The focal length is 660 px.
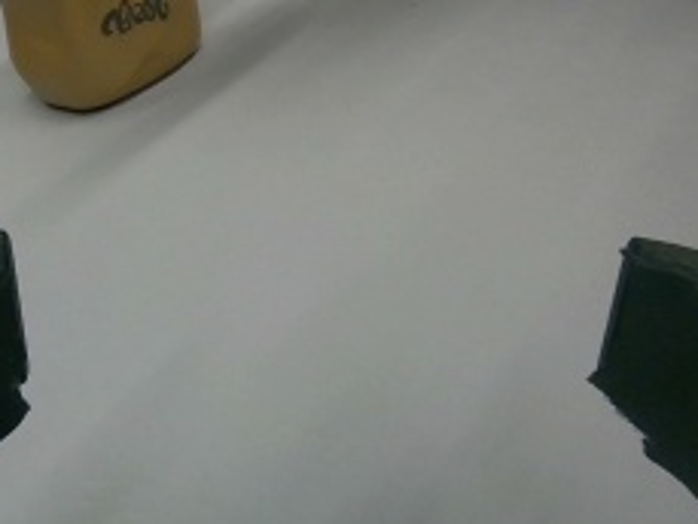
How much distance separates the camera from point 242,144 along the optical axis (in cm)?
24.4

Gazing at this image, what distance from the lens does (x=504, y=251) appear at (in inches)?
7.57

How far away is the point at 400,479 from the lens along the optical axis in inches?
5.62

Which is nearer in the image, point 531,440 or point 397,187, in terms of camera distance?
point 531,440

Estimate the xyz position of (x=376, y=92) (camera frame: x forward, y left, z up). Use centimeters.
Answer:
(26.2, -1.0, 6.5)

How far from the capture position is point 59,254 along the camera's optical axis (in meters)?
0.21

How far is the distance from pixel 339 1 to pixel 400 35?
1.99 inches

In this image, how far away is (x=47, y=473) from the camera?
5.81 inches

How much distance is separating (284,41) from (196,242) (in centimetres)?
13.5

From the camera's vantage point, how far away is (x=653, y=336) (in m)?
0.09

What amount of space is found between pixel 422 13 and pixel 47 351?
0.727 feet

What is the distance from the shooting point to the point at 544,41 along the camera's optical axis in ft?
0.92

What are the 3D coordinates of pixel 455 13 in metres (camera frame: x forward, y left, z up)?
(0.305, -0.046, 0.109)

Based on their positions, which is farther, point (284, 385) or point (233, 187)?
point (233, 187)

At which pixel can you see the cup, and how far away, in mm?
(83, 4), 243 mm

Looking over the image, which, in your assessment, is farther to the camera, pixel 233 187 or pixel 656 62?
pixel 656 62

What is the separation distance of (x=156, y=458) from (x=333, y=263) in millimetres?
75

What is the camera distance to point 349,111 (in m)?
0.25
